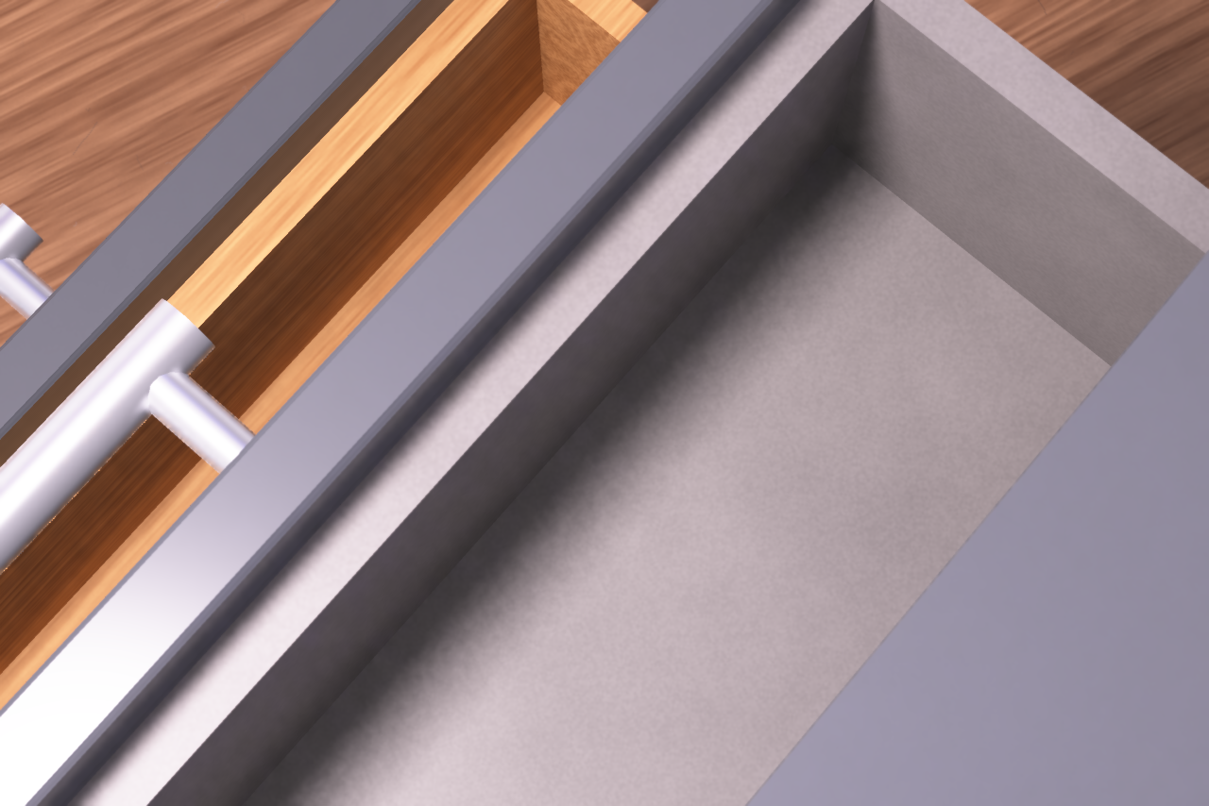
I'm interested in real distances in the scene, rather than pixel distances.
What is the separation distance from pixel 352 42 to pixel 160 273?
5.6 cm

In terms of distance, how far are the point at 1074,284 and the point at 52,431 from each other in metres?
0.16

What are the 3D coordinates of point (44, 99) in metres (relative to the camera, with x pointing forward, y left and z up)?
(0.559, 0.155, 0.084)

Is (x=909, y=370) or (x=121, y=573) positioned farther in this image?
(x=121, y=573)

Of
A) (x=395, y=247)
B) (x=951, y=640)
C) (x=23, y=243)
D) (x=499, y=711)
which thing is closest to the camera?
(x=951, y=640)

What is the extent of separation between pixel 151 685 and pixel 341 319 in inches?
7.29

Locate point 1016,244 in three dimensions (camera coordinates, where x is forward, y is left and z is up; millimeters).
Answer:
(331, -68, 26)

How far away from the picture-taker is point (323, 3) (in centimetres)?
56.6

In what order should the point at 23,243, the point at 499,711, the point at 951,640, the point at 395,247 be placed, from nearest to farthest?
1. the point at 951,640
2. the point at 499,711
3. the point at 23,243
4. the point at 395,247

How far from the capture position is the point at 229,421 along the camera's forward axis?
0.30m

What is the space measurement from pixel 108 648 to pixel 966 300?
0.16 m

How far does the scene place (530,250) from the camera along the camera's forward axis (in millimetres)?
272

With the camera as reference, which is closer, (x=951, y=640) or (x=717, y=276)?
(x=951, y=640)

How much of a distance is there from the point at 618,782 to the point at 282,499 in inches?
3.62

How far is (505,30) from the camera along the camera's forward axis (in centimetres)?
40.2

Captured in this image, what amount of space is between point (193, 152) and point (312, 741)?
0.368 feet

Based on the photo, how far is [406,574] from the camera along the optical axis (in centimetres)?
30.6

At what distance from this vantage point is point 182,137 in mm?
556

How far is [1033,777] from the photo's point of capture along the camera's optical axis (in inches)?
9.60

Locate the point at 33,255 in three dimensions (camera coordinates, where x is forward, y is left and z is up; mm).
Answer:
(549, 155, 40)

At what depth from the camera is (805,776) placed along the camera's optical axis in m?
0.24

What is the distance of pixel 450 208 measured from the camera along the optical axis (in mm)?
444
